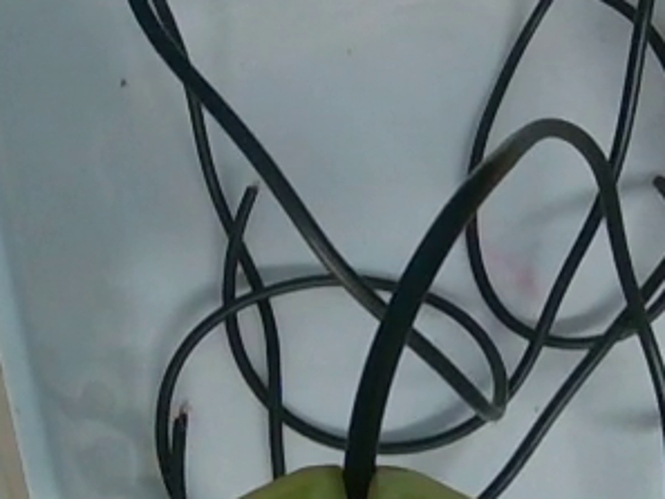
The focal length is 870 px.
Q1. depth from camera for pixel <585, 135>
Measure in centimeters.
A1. About 21.9 cm

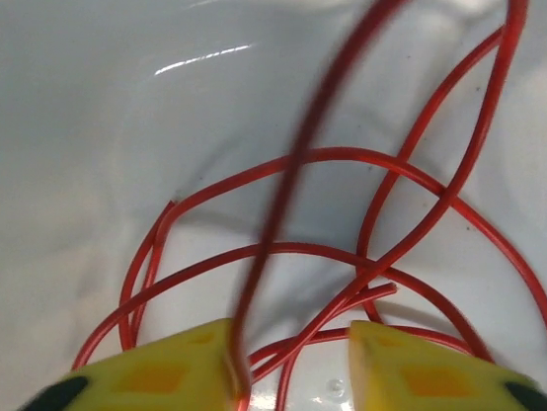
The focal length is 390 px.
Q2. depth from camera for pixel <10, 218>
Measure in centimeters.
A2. About 9.8 cm

